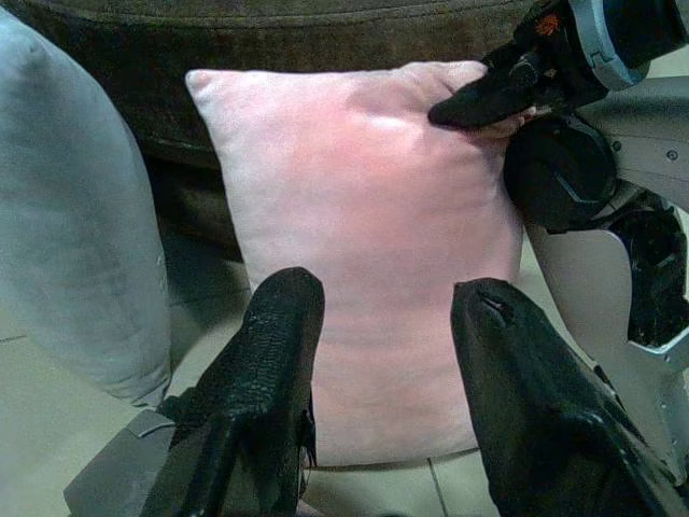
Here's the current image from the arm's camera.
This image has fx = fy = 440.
The spot at (257, 360) or the spot at (196, 61), which one's closer?
[A] the spot at (196, 61) [B] the spot at (257, 360)
[B]
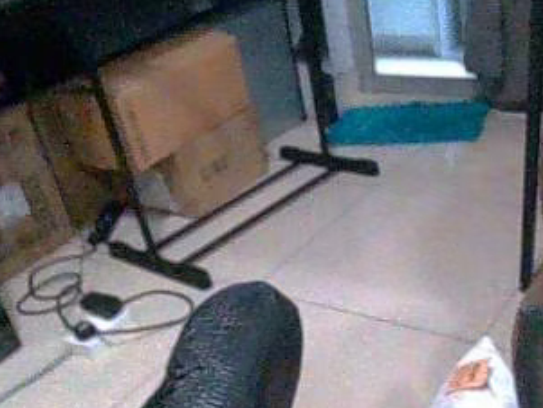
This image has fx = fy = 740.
The spot at (110, 361) or the spot at (56, 293), which one's closer?
[A] the spot at (110, 361) [B] the spot at (56, 293)
[A]
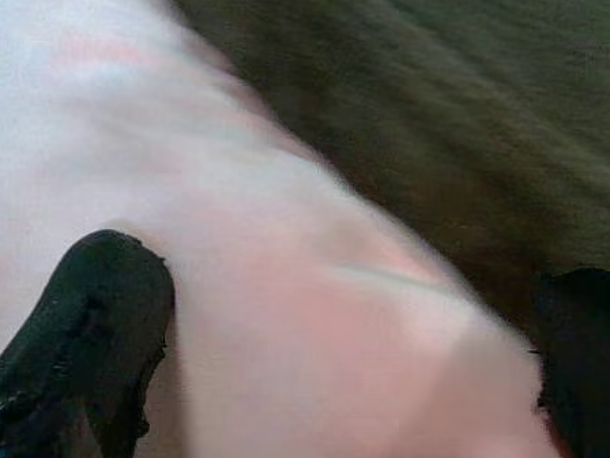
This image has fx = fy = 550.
The spot at (158, 220) or the spot at (391, 409), which one's closer?
[A] the spot at (158, 220) [B] the spot at (391, 409)
[B]
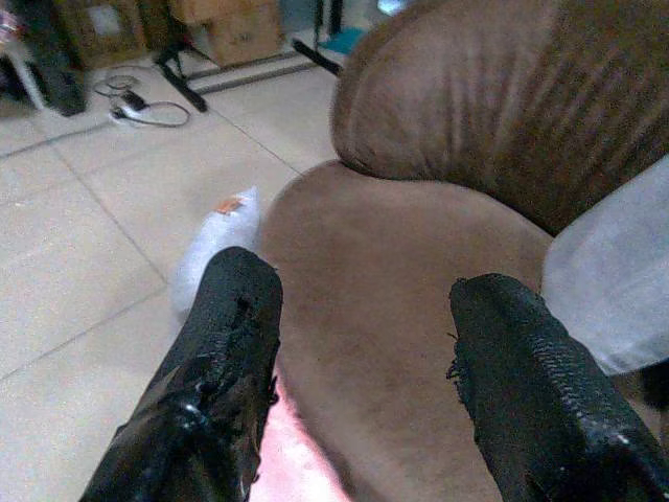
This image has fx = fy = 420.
The spot at (349, 356) or the spot at (517, 149), which one's closer?
[A] the spot at (517, 149) [B] the spot at (349, 356)
[B]
